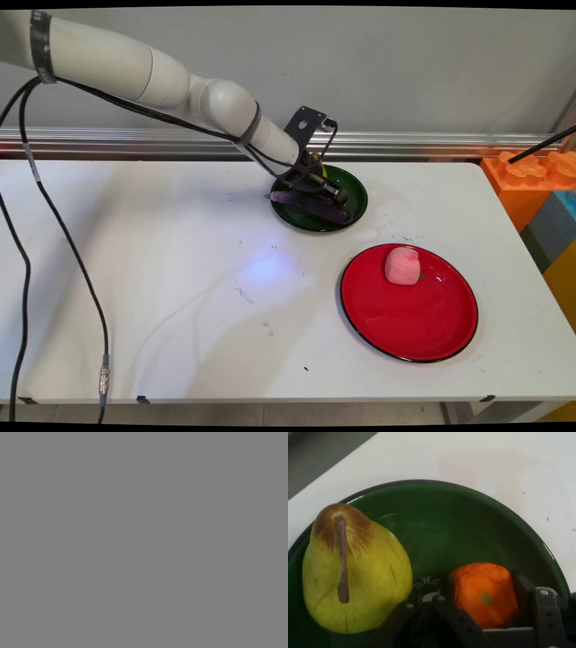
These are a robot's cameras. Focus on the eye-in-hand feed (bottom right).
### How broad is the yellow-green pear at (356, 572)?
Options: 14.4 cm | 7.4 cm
7.4 cm

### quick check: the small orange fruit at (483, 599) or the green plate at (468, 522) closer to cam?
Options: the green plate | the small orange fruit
the small orange fruit

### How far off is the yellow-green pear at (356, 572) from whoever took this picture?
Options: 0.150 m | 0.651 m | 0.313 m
0.150 m

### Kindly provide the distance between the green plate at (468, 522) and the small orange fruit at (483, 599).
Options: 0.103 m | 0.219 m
0.103 m

